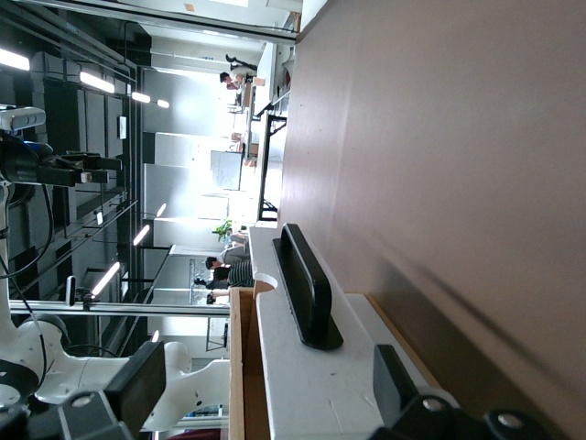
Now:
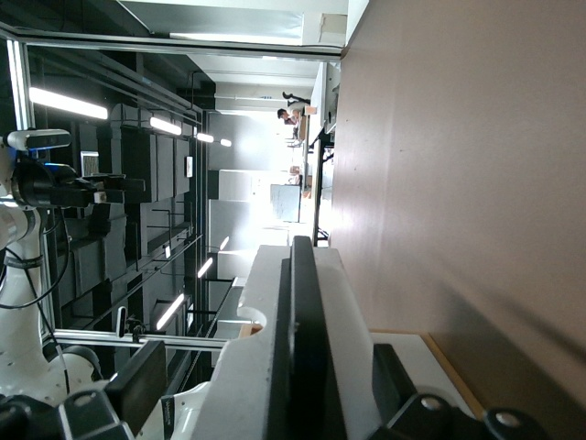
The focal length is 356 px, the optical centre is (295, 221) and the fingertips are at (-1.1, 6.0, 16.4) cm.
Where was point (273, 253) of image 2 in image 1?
[262, 234]
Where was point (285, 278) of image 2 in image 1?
[279, 253]
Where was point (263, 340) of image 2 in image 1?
[280, 293]
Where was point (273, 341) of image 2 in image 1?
[287, 293]
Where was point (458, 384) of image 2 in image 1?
[393, 331]
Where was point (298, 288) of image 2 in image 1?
[305, 260]
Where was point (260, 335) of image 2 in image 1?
[277, 290]
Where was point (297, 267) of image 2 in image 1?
[298, 246]
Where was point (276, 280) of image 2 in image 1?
[273, 254]
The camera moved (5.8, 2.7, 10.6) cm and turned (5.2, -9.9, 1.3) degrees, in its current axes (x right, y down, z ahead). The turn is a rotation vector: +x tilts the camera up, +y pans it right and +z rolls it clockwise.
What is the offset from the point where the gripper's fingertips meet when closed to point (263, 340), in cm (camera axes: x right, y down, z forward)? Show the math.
In image 1: (280, 293)
Lens distortion: small
Corrected for the turn = (280, 293) rotated by (-5.2, 9.9, -1.3) degrees = (344, 328)
Shift in x = 344 - 263 = 81 px
Pixels from centre = 344 - 295 = 49 px
Depth = (focal length * move right - pixels from centre * move ahead) / shift = (356 * 5.8 - 49 * 10.6) / 81 = (2064.8 - 519.4) / 81 = 1545.4 / 81 = 19.1 cm
Right of the camera = (x - centre x) * depth / focal length = (263 - 295) * 19.1 / 356 = -1.7 cm
Down from the camera = (y - centre y) * depth / focal length = (340 - 221) * 19.1 / 356 = 6.4 cm
Offset = (right, down, depth) - fingertips = (-1.7, 6.4, 19.1) - (-1.1, 6.0, 16.4) = (-0.6, 0.4, 2.7) cm
Would closing now pinch that exact spot? no
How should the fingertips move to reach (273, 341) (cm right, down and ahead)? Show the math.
In image 1: (287, 293)
Lens distortion: small
Corrected for the turn = (287, 293) rotated by (-5.2, 9.9, -1.3) degrees = (352, 328)
Shift in x = 352 - 273 = 79 px
Pixels from centre = 352 - 295 = 57 px
Depth = (focal length * move right - pixels from centre * move ahead) / shift = (356 * 5.8 - 57 * 10.6) / 79 = (2064.8 - 604.2) / 79 = 1460.6 / 79 = 18.5 cm
Right of the camera = (x - centre x) * depth / focal length = (273 - 295) * 18.5 / 356 = -1.1 cm
Down from the camera = (y - centre y) * depth / focal length = (341 - 221) * 18.5 / 356 = 6.2 cm
Offset = (right, down, depth) - fingertips = (-1.1, 6.2, 18.5) - (-1.1, 6.0, 16.4) = (0.0, 0.2, 2.1) cm
Would closing now pinch that exact spot? no
